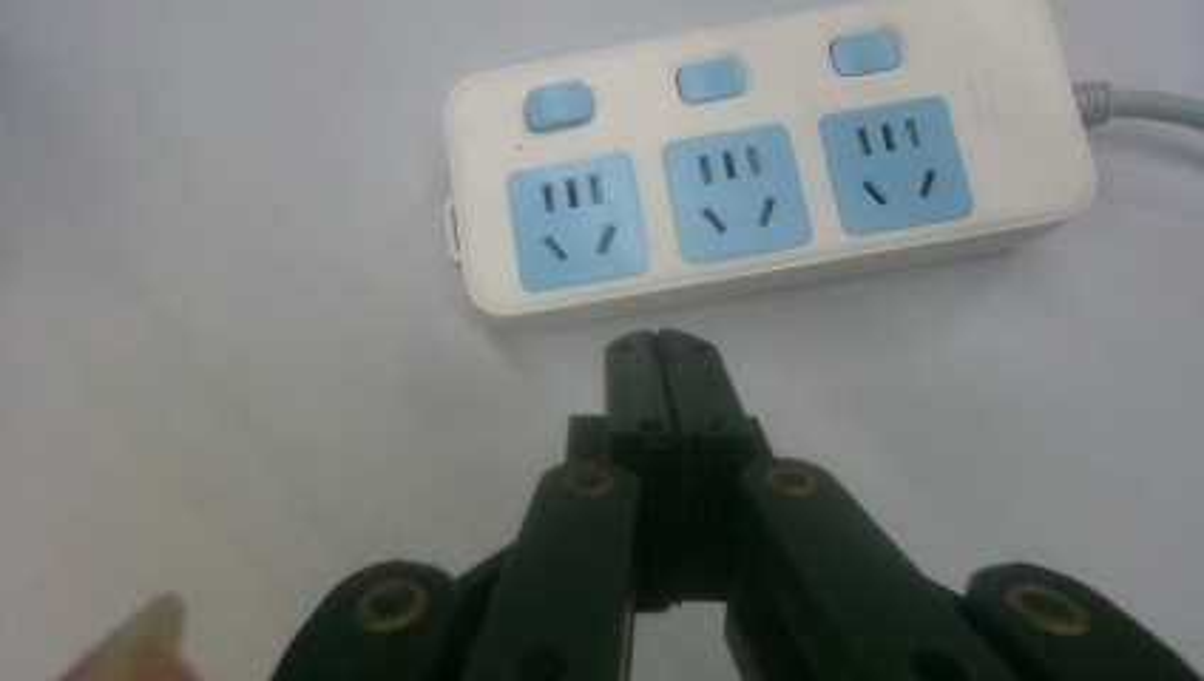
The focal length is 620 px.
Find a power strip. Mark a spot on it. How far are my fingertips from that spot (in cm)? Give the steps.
Where the fingertips would meet: at (649, 376), depth: about 11.2 cm
Power strip: at (768, 157), depth: about 16.2 cm
Ahead = object depth - fingertip depth = 16.2 - 11.2 = 5.0 cm
Right of the fingertips: about 3.5 cm
Down from the fingertips: about -5.5 cm
Distance = sqrt(ahead^2 + right^2 + down^2) = sqrt(5.0^2 + 3.5^2 + (-5.5)^2) = 8.2 cm
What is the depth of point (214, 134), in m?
0.206
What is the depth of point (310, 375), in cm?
19.4
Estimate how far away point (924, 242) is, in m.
0.157
